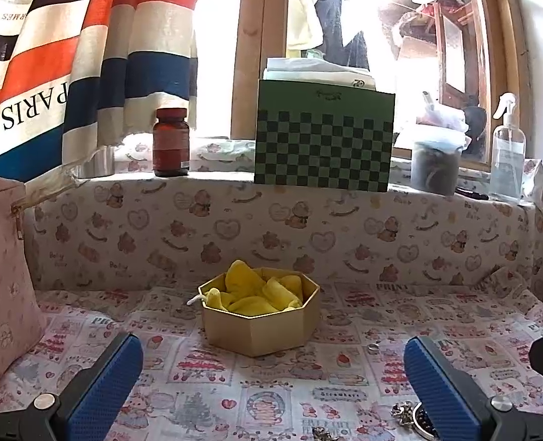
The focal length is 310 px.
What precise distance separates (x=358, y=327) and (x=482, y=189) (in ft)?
1.40

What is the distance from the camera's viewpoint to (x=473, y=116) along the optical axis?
731mm

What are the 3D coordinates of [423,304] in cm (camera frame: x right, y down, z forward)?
(20.3, 10.8, 36.5)

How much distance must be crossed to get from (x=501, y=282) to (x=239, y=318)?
0.45 m

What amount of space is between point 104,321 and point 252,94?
1.477 ft

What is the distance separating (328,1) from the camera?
2.525ft

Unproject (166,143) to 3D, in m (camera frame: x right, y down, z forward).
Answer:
(-0.151, -0.113, 0.420)

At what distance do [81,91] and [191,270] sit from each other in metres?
0.30

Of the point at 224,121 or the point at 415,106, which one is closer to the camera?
the point at 224,121

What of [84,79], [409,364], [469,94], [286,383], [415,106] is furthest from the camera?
[469,94]

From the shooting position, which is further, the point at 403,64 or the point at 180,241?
the point at 403,64

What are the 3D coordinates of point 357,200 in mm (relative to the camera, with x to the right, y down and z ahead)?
(118, -28, 413)

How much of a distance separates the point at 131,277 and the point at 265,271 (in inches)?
8.79

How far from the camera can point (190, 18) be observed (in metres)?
0.37

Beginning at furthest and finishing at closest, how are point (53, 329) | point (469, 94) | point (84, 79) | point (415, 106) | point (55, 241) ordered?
1. point (469, 94)
2. point (415, 106)
3. point (55, 241)
4. point (84, 79)
5. point (53, 329)

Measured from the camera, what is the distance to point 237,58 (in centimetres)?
52.4

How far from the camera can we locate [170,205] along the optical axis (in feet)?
1.37

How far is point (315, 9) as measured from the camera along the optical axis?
0.77 m

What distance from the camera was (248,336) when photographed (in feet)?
0.83

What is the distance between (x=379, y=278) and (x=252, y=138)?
1.083 feet

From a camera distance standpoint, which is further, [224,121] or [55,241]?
[224,121]

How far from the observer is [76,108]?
0.32 meters

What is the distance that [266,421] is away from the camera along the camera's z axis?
18.0 centimetres
